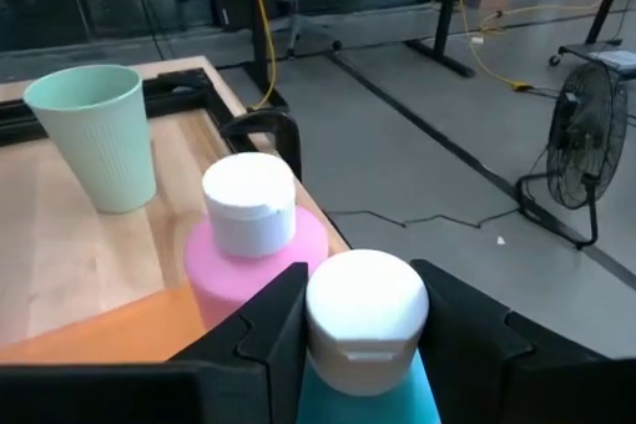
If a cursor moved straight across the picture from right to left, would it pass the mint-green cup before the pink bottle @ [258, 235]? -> no
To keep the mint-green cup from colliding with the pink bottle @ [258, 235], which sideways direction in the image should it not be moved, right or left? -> right
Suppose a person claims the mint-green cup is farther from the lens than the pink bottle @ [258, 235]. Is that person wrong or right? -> right
